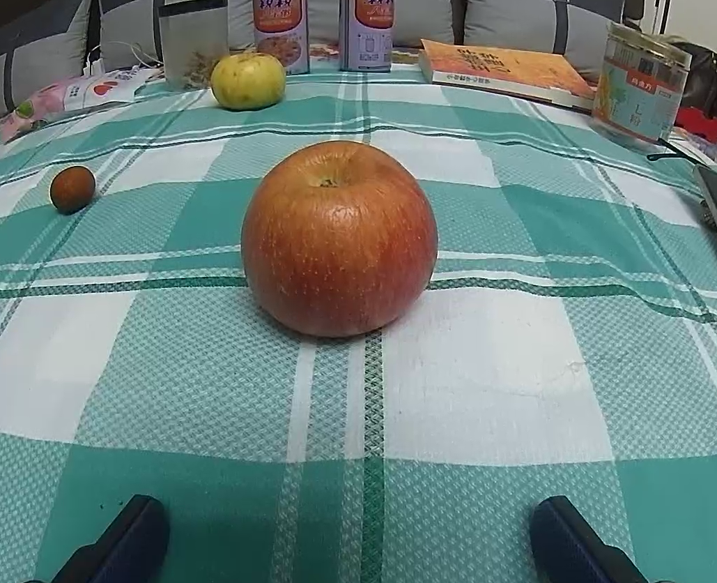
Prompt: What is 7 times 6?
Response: It's 42.

Prompt: Measure pixel (x=523, y=157) to the red apple at (x=340, y=239), straight line. Answer in inches. Format: JSON
Response: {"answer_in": 8.7}

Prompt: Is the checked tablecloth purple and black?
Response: No, it's green and white.

Prompt: From the camera, how far is pixel (x=21, y=215)? Answer in inches. Format: JSON
Response: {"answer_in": 9.6}

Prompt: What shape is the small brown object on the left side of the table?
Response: It is round, like a small ball.

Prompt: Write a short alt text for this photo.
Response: Fruit and various household items sit on a checked tablecloth, with gripper tips at the bottom edge.

